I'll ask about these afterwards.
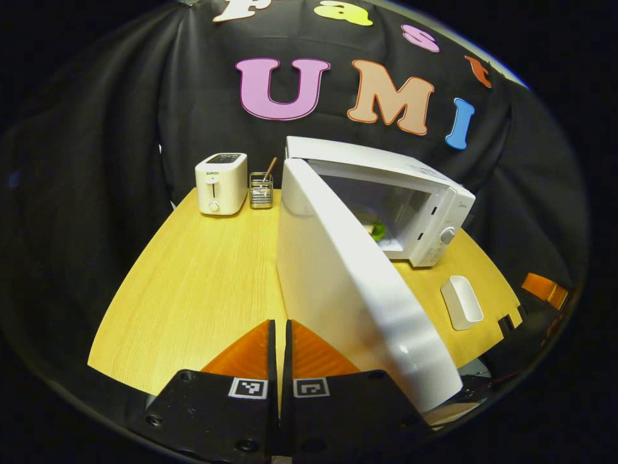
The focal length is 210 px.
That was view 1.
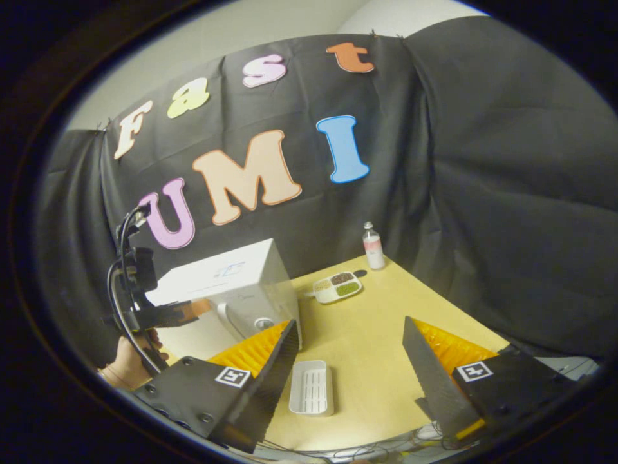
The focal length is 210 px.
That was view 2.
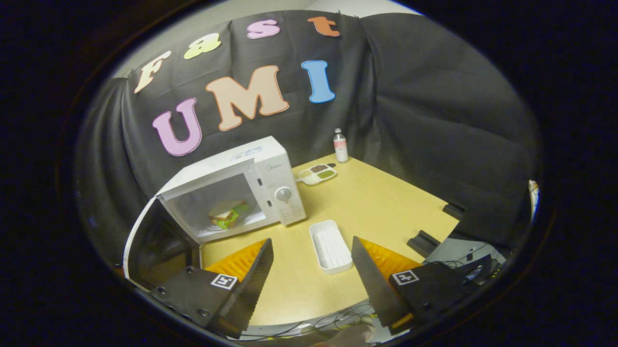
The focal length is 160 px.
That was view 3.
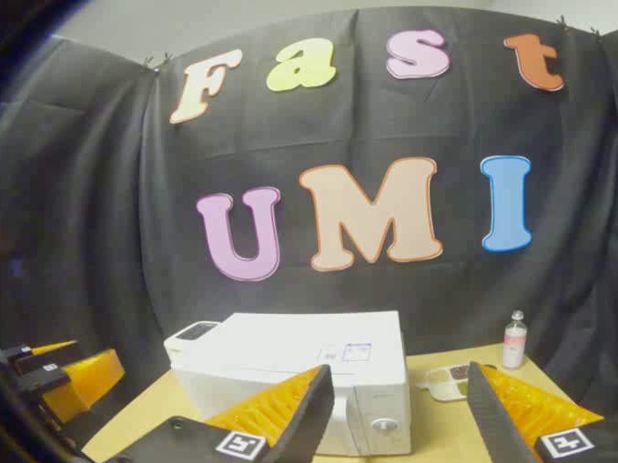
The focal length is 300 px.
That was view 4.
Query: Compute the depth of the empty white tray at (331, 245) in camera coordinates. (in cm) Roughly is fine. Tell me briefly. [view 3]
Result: 34 cm from the camera.
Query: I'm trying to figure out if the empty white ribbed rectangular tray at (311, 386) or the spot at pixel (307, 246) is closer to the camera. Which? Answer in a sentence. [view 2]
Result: Pretty sure it's the empty white ribbed rectangular tray at (311, 386).
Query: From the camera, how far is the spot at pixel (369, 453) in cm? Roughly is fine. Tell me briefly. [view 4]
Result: Around 38 cm.
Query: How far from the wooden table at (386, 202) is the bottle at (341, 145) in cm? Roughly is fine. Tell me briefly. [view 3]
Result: Approximately 40 cm.
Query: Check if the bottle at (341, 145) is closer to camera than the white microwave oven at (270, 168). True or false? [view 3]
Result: false
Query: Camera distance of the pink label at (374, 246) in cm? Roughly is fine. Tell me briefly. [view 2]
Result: Somewhere near 67 cm.
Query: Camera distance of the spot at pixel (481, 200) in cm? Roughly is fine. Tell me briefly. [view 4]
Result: Approximately 69 cm.
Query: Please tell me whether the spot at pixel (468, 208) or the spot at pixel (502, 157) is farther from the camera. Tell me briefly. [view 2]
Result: Probably the spot at pixel (468, 208).
